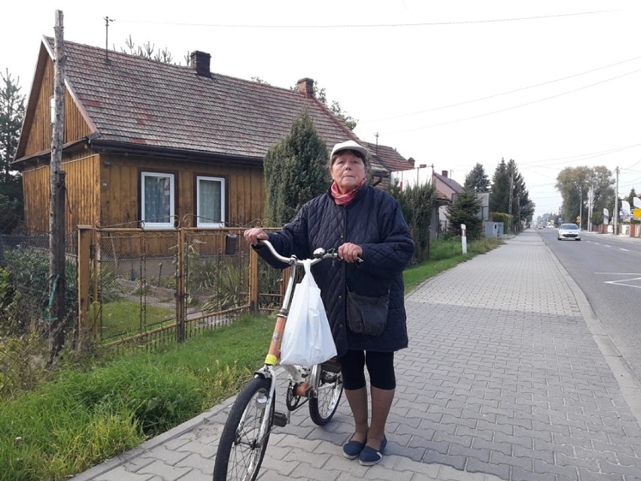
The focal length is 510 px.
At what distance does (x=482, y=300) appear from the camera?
9594 mm

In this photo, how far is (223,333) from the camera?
20.9 feet

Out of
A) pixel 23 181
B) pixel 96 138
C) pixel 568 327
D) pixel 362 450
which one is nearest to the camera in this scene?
pixel 362 450

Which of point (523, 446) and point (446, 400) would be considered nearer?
point (523, 446)

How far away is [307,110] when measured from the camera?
29.2ft

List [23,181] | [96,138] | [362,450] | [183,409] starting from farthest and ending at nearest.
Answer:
[23,181], [96,138], [183,409], [362,450]

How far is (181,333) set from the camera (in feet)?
19.9

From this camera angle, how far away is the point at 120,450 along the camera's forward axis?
3230 mm

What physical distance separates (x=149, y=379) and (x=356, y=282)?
1.95 meters

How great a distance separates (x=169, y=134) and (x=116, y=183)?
188 centimetres

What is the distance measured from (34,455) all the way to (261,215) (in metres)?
11.4

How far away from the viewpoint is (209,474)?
2992 millimetres

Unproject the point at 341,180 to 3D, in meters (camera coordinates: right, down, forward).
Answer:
(0.13, -0.36, 3.10)

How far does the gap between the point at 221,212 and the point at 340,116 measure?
25282 mm

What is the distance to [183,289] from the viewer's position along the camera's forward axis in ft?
19.5

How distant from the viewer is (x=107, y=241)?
560 centimetres

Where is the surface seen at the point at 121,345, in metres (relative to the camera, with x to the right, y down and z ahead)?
(-2.03, 1.06, 5.21)

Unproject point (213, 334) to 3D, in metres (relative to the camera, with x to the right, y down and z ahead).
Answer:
(-1.34, 1.17, 6.38)

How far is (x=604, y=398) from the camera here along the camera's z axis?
435 cm

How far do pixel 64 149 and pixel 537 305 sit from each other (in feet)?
36.5

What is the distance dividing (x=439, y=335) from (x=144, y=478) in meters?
4.53

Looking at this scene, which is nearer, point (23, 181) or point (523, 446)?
point (523, 446)

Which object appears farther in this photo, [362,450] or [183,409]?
[183,409]
